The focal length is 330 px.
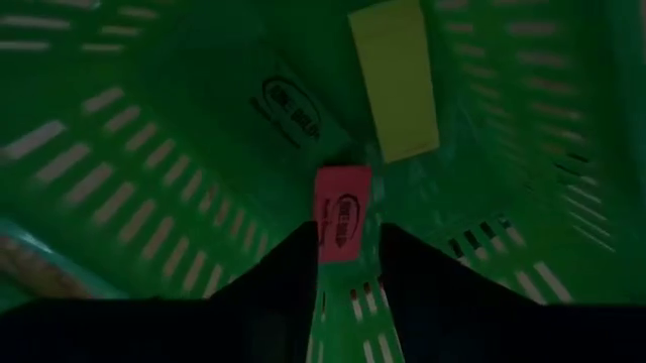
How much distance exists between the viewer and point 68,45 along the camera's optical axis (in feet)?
0.239

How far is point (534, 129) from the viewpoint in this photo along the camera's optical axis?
3.42 inches

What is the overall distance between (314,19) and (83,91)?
0.217 ft

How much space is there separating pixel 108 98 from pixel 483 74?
0.106 m

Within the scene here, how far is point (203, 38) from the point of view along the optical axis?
0.098 metres

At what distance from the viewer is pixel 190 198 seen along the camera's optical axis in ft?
0.336

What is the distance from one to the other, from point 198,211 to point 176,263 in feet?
0.065

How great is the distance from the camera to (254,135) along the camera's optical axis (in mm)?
115

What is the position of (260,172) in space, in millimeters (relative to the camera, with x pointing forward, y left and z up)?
(122, 24, 4)

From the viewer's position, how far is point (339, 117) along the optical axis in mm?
114

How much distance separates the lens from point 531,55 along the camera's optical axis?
2.70 inches

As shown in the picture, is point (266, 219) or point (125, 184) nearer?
point (125, 184)

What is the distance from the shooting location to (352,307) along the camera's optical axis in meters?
0.142

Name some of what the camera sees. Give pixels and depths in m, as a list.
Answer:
- yellow eraser [397, 80]: 0.103 m
- green eraser [292, 106]: 0.111 m
- pink-red eraser [341, 207]: 0.118 m

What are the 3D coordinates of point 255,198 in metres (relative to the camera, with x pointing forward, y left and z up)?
(0.126, 0.027, -0.005)

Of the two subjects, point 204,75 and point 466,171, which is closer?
point 204,75

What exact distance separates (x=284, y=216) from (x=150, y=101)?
0.203ft

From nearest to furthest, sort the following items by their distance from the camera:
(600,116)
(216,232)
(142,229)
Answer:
1. (600,116)
2. (142,229)
3. (216,232)
